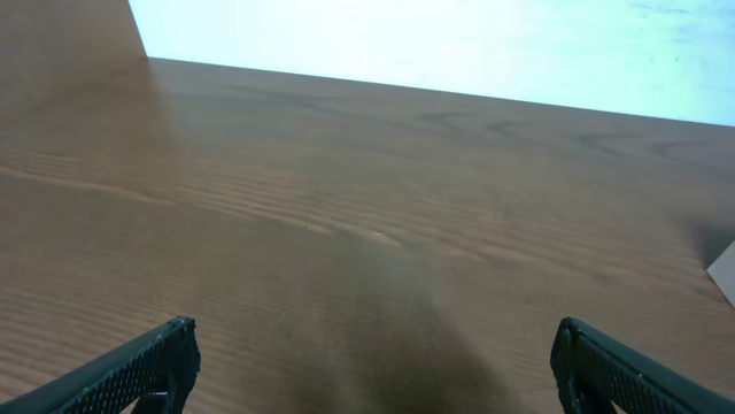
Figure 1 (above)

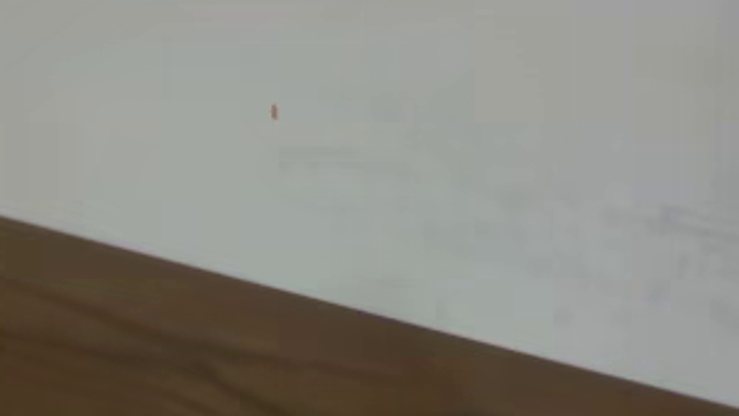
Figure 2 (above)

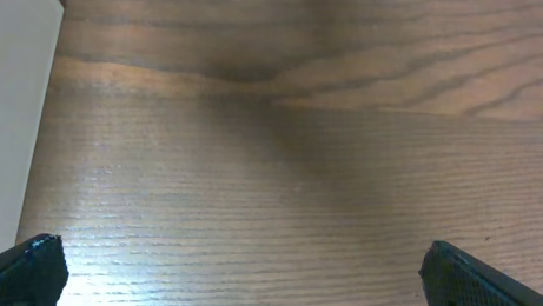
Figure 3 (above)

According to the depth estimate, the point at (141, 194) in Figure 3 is 22.9 cm from the camera.
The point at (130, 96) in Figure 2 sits 60.6 cm from the camera.
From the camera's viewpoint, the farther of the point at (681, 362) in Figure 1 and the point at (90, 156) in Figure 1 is the point at (90, 156) in Figure 1.
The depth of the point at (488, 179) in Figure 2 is 55.3 cm.
